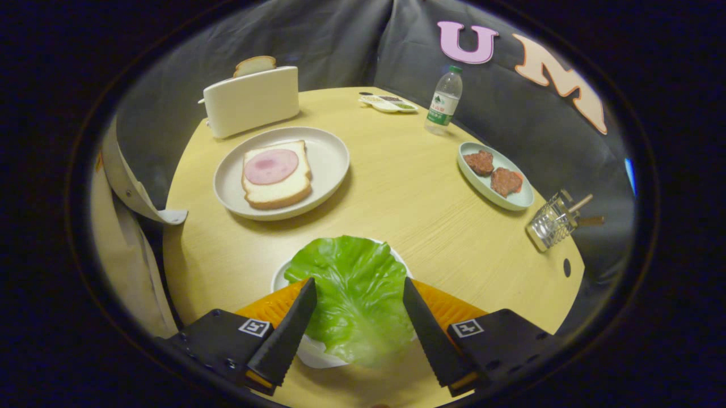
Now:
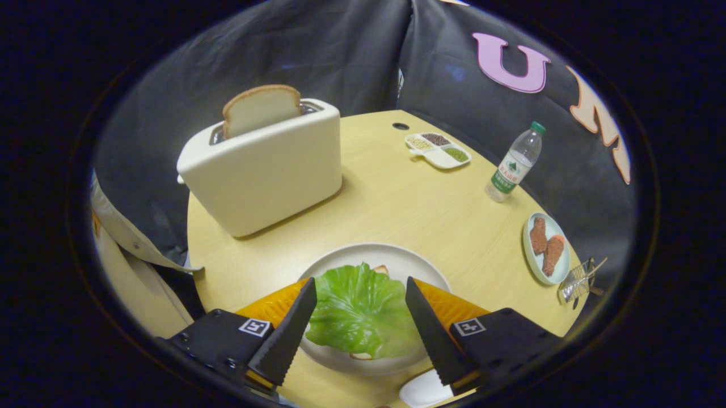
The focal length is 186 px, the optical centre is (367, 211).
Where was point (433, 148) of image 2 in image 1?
[382, 102]
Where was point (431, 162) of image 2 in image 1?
[376, 108]
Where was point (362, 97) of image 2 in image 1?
[343, 79]
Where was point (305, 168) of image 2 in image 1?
[272, 96]
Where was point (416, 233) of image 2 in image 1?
[341, 138]
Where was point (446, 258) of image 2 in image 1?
[361, 152]
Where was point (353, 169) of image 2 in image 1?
[312, 111]
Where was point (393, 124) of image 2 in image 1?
[360, 93]
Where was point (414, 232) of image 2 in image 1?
[340, 137]
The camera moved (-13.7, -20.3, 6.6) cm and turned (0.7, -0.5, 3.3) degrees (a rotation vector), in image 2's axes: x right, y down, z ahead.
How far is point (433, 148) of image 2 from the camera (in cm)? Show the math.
In image 1: (382, 102)
Lens distortion: too large to triangulate
Depth ~ 42.7 cm
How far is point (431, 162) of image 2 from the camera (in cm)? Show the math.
In image 1: (376, 108)
Lens distortion: too large to triangulate
Depth ~ 39.7 cm
